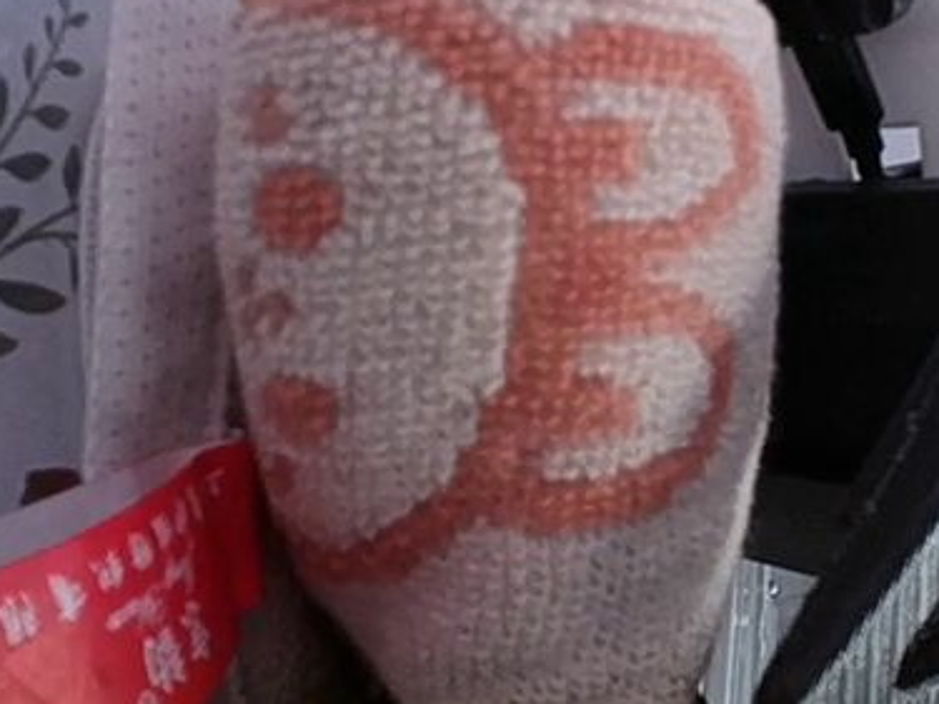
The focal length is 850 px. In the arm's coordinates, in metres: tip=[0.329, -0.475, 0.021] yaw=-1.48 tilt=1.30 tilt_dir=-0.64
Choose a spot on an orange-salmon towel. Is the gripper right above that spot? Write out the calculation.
Orange-salmon towel: pixel (499, 149)
Spot straight below the gripper: (541, 667)
Error right in the image ≈ -0.050 m
Error up in the image ≈ 0.042 m
Image right, in the arm's axes = (cos(yaw), sin(yaw)) = (cos(-1.48), sin(-1.48)) = (0.091, -0.996)
Image up, in the arm's axes = (-sin(yaw), cos(yaw)) = (0.996, 0.091)
Move = error right · image right + error up · image up = -0.050 · (0.091, -0.996) + 0.042 · (0.996, 0.091) = (0.037, 0.054) m
Target = tip + move = (0.329, -0.475) + (0.037, 0.054) = (0.366, -0.421) m
Length of the move = √(0.037² + 0.054²) = 0.065 m
Lined up (within 0.02 m)? 0.065 ≥ 0.02, so no
